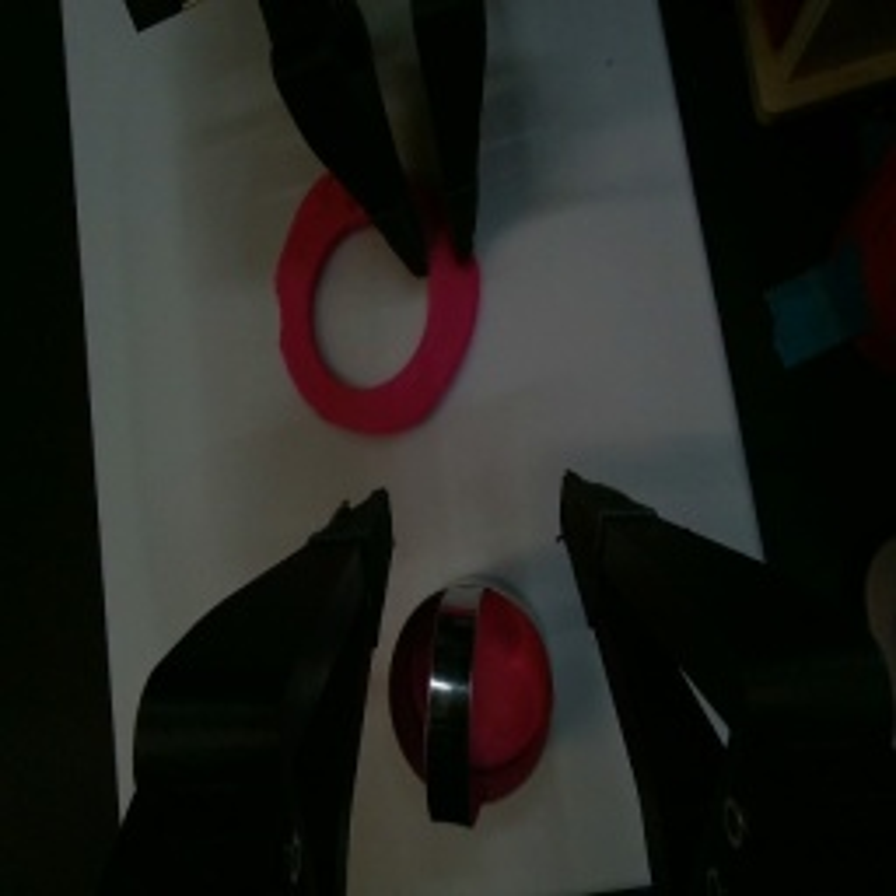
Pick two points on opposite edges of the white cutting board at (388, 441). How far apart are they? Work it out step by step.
Physical size ≈ 24.8 cm
Endpoints: (99, 462), (731, 417)
Size in pixels = sqrt((731 - 99)^2 + (462 - 417)^2) = 634 px
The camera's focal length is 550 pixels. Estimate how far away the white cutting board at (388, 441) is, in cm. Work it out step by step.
Depth = focal length * physical size / size in pixels = 550 * 24.8 / 634 = 21.5 cm
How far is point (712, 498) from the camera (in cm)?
18.9
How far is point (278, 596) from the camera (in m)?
0.09
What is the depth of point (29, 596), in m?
0.23
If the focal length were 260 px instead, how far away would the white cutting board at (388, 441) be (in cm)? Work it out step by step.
Depth = focal length * physical size / size in pixels = 260 * 24.8 / 634 = 10.2 cm
